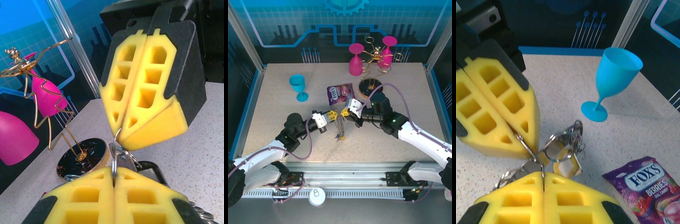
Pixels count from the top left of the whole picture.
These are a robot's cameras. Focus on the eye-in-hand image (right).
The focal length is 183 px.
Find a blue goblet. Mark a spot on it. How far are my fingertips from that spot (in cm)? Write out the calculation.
Where the fingertips would meet: at (544, 181), depth ~ 9.3 cm
Blue goblet: at (614, 80), depth ~ 37.4 cm
Forward = object depth - fingertip depth = 37.4 - 9.3 = 28.1 cm
Right of the fingertips ~ 14.8 cm
Down from the fingertips ~ -10.2 cm
Distance = sqrt(forward**2 + right**2 + down**2) = sqrt(28.1**2 + 14.8**2 + (-10.2)**2) = 33.4 cm
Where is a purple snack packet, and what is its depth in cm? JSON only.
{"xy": [649, 185], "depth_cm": 34.3}
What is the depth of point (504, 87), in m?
0.11
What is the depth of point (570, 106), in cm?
49.7
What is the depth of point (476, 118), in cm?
10.0
